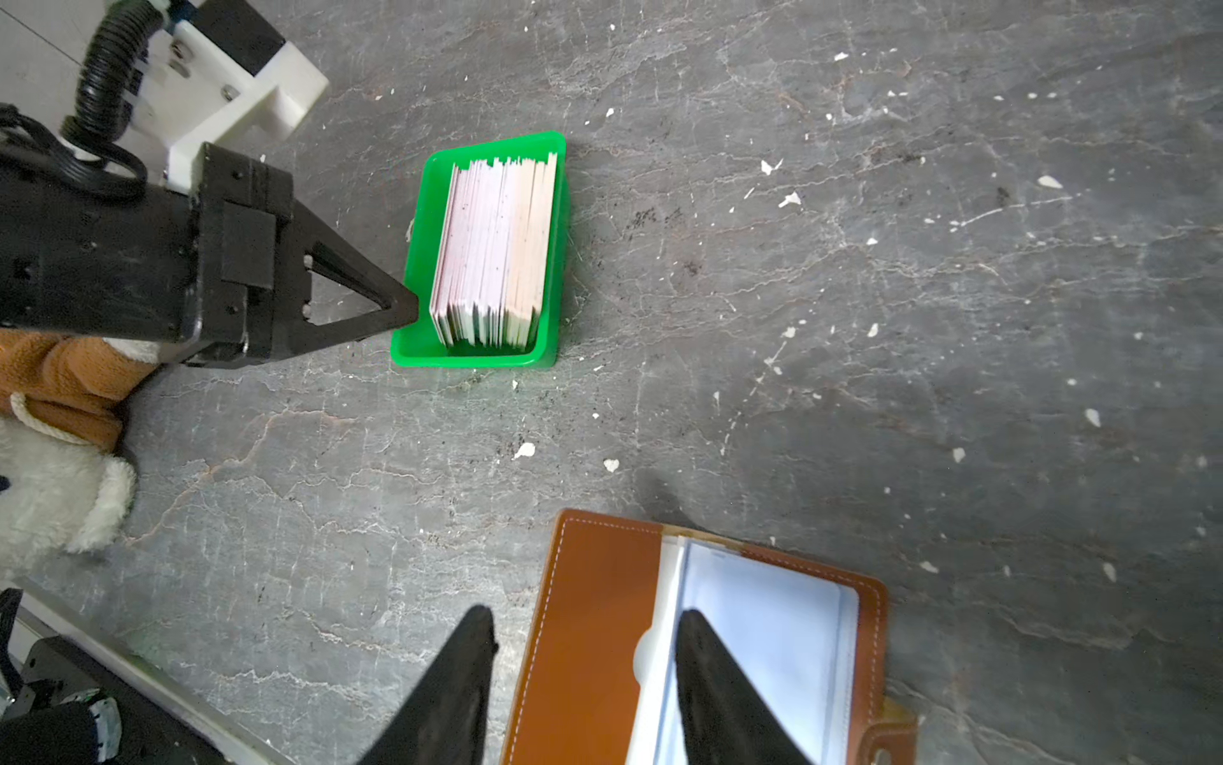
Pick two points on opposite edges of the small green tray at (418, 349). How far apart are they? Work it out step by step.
Real size ≈ 13.5 cm
Edges: (472, 367), (492, 142)
Apparent size = √((492 − 472)² + (367 − 142)²) = 226 px
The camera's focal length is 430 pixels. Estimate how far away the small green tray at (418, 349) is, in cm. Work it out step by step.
Distance = focal length × real size ÷ apparent size = 430 × 13.5 ÷ 226 = 25.7 cm
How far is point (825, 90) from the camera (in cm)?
24.6
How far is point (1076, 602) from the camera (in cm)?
16.6
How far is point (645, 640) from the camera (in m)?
0.19
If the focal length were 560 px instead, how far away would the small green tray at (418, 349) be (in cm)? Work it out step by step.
Distance = focal length × real size ÷ apparent size = 560 × 13.5 ÷ 226 = 33.5 cm
